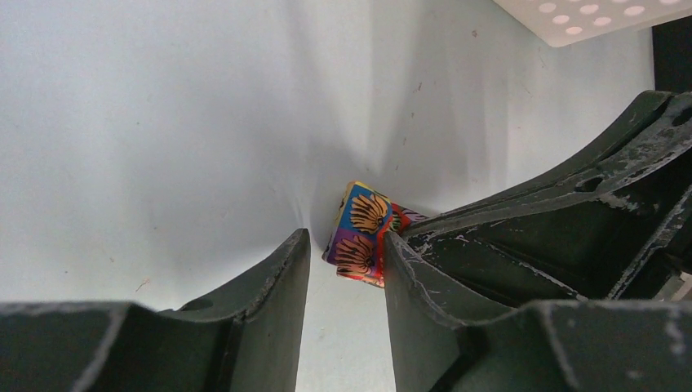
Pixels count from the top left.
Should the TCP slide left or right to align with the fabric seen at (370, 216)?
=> right
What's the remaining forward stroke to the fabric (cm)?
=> 1.1
